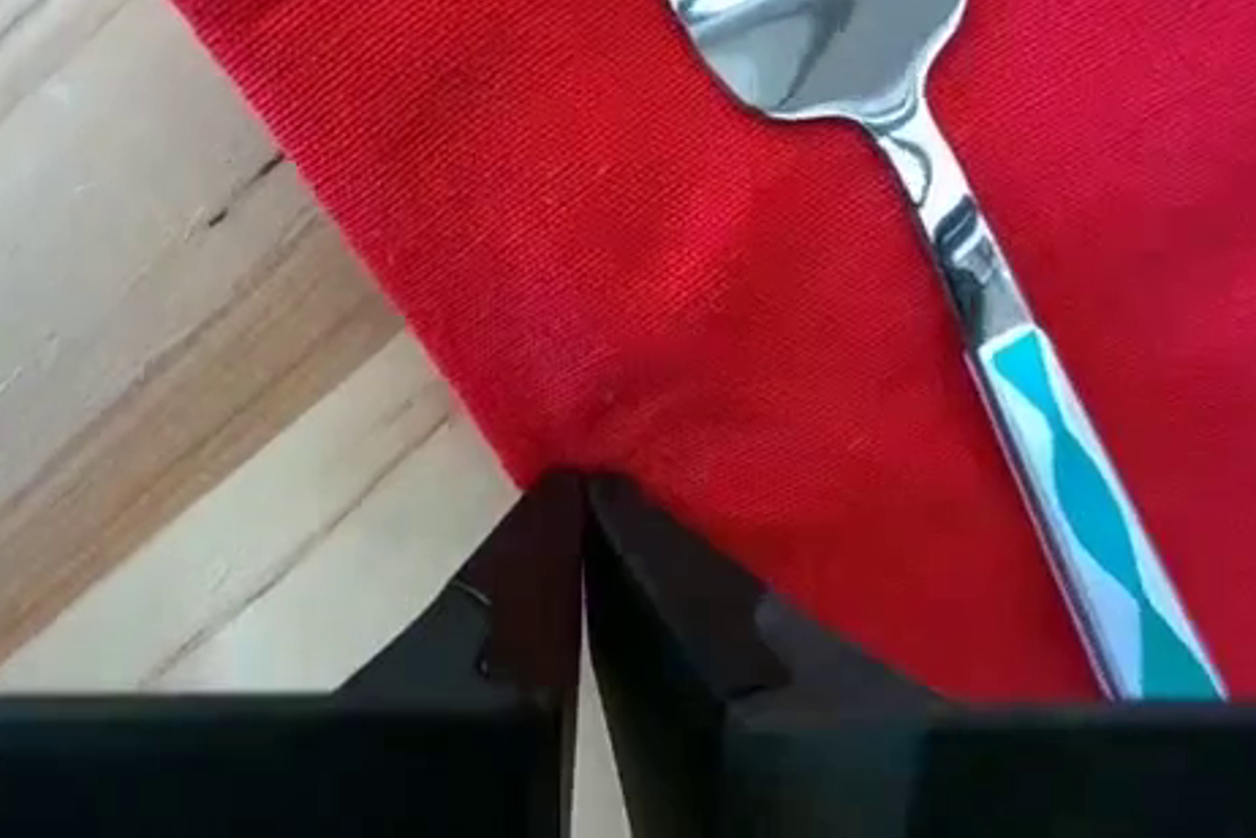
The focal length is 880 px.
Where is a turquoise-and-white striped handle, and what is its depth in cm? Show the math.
Pixel: (1154, 662)
Edges: (1048, 547), (1129, 507)
Apparent size = sqrt((1129 - 1048)^2 + (547 - 507)^2) = 90 px
True size: about 1.0 cm
Depth = focal length * true size / apparent size = 880 * 1.0 / 90 = 9.8 cm
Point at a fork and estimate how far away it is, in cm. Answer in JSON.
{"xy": [814, 4], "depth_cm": 9.1}
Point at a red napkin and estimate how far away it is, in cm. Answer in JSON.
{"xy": [640, 251], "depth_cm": 9.7}
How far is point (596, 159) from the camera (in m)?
0.095
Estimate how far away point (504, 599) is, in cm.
7.1
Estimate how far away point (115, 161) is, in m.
0.093
